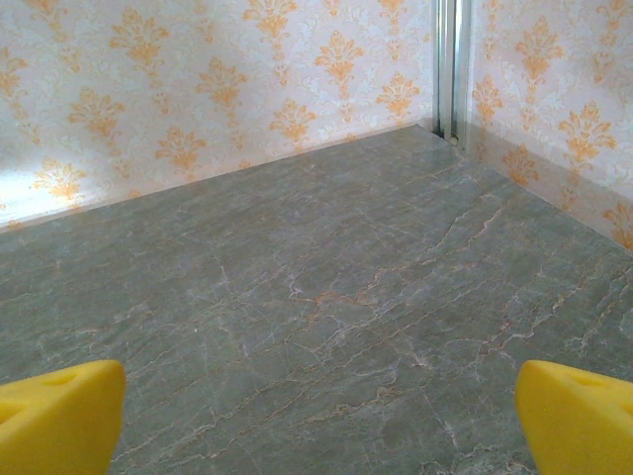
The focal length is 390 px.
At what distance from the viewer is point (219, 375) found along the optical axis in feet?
0.764

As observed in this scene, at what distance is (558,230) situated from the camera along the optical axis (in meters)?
0.294

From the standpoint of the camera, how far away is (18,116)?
0.409m

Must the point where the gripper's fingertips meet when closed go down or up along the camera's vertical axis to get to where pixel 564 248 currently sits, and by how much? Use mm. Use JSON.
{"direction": "up", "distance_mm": 25}

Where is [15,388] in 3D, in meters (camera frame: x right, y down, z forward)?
(-0.060, 0.030, 0.075)

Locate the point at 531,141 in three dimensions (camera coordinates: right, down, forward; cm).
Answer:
(22.4, -9.9, 40.7)

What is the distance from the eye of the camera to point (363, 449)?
0.604 ft

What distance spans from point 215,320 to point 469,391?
0.169 meters

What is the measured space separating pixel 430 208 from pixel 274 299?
0.164 metres

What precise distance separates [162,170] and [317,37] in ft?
0.806

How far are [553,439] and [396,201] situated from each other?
0.295m

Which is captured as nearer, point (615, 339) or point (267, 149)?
point (615, 339)

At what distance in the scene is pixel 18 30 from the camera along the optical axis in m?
0.375

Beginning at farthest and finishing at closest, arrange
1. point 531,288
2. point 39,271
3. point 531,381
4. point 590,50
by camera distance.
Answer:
point 39,271
point 590,50
point 531,288
point 531,381

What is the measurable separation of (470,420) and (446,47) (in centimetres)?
43.0

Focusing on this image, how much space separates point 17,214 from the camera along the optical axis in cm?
45.5

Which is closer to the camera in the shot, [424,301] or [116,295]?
[424,301]

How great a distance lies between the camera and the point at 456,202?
1.142 feet

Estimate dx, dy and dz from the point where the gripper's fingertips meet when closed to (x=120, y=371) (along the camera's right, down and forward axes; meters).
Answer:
(-0.049, -0.002, -0.001)

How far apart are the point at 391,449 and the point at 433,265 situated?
137mm

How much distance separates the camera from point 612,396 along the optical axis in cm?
7.2

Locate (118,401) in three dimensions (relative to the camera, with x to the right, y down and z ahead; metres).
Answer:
(-0.048, 0.040, 0.091)

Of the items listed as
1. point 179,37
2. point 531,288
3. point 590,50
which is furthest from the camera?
point 179,37

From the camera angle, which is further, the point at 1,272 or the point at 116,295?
the point at 1,272

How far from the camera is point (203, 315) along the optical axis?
278 mm

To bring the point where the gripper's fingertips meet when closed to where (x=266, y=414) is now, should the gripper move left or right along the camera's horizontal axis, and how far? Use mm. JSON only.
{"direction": "left", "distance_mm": 29}

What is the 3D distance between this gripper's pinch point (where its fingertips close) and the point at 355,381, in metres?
0.132
